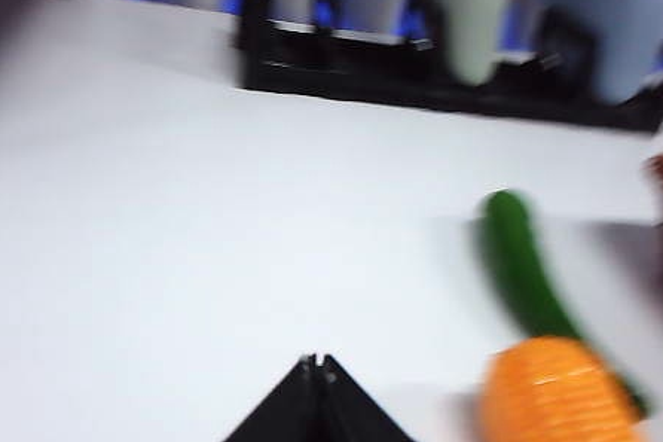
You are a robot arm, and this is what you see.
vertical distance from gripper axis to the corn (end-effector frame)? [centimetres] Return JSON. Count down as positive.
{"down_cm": 6.8}

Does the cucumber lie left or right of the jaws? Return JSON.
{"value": "right"}

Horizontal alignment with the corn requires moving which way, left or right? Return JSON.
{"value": "right"}

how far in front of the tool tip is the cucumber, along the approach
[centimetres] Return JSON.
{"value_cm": 21.0}

